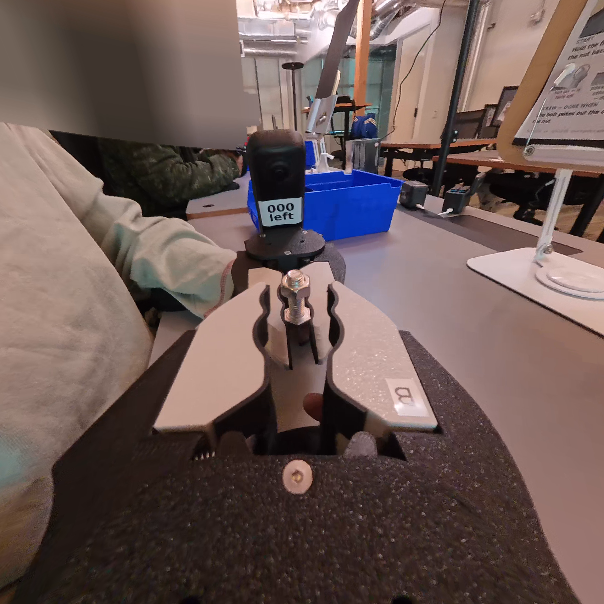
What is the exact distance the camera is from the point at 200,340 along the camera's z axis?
0.088 metres

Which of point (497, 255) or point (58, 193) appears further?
point (497, 255)

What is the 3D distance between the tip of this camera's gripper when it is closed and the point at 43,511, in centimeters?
22.9

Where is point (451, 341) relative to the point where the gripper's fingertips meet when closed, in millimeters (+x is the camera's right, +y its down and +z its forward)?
(164, 52, 131)

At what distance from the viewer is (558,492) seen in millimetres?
160

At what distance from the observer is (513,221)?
1.917ft

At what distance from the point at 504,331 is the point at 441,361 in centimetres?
9.8

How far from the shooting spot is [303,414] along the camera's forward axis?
21.2 centimetres

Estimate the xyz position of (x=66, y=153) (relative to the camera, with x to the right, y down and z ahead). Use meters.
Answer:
(-0.280, -0.176, 0.301)

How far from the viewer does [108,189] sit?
86.4 centimetres

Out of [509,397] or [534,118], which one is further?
[534,118]

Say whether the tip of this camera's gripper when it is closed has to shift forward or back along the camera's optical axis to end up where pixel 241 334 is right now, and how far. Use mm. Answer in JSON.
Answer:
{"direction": "back", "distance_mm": 54}

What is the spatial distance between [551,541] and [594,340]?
22.7 cm

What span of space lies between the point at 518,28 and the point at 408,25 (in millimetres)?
1988

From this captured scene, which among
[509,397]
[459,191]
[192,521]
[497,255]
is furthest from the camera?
[459,191]

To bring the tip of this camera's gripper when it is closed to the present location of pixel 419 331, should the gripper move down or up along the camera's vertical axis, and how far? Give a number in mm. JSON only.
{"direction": "down", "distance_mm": 42}

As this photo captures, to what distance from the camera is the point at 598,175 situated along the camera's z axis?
1.225m

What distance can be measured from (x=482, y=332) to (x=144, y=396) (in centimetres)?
32.6

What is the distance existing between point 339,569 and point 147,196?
42.47 inches

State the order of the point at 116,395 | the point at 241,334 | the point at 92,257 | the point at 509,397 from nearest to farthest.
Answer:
1. the point at 241,334
2. the point at 509,397
3. the point at 116,395
4. the point at 92,257

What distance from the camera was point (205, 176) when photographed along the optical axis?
0.877 m

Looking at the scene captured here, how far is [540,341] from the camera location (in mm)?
269

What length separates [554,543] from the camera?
0.141m

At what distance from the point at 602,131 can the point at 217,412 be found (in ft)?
1.509

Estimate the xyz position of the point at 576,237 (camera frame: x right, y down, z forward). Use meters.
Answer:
(0.533, -0.124, 0.493)

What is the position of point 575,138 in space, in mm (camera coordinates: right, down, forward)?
(320, -191, 296)

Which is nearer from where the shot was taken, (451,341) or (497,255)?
(451,341)
